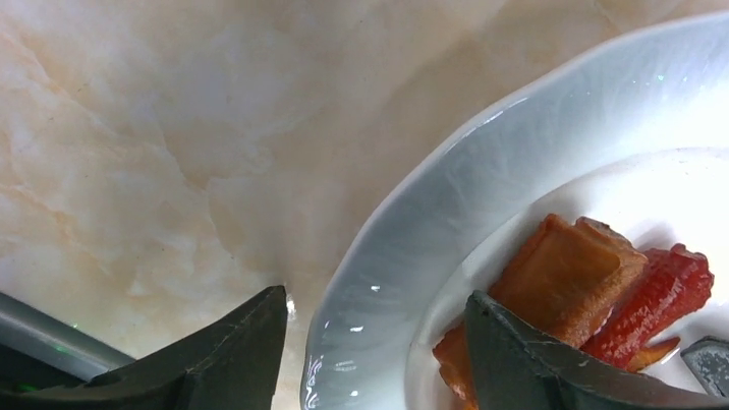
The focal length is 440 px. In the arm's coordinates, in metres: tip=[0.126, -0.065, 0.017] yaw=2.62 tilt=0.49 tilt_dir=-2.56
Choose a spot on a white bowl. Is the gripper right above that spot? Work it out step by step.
White bowl: pixel (641, 141)
Going straight down, the gripper lands at: (371, 301)
Gap right in the image: about 0.064 m
Gap up in the image: about 0.057 m
Image right, in the arm's axes = (cos(yaw), sin(yaw)) = (cos(2.62), sin(2.62)) = (-0.867, 0.498)
Image up, in the arm's axes = (-sin(yaw), cos(yaw)) = (-0.498, -0.867)
Move = gap right * image right + gap up * image up = 0.064 * (-0.867, 0.498) + 0.057 * (-0.498, -0.867) = (-0.084, -0.018) m
Goal = tip + move = (0.126, -0.065) + (-0.084, -0.018) = (0.042, -0.083) m
Distance to move = sqrt((-0.084)^2 + (-0.018)^2) = 0.086 m
Lined up (within 0.02 m)? 0.086 >= 0.02, so no
